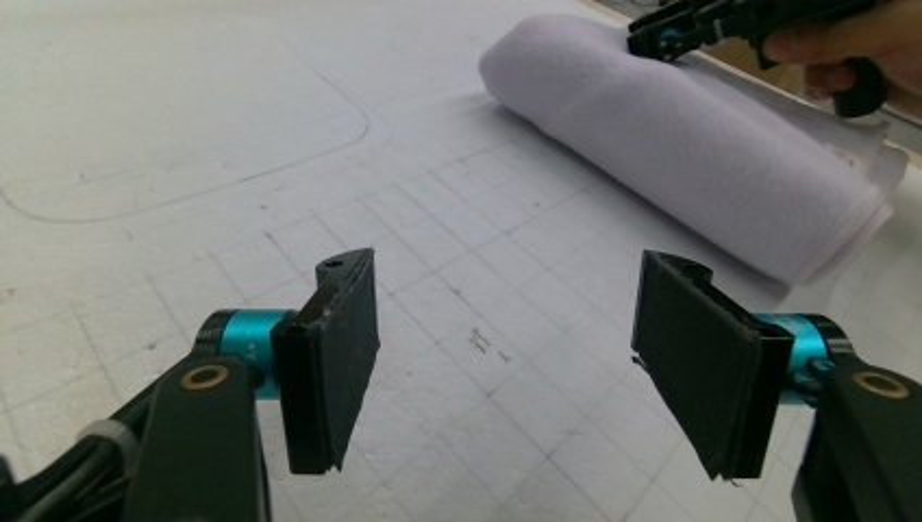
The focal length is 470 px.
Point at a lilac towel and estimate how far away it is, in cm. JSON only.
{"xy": [777, 177], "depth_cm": 18.4}
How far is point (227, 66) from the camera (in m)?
0.247
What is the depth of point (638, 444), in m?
0.141
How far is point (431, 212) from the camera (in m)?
0.197
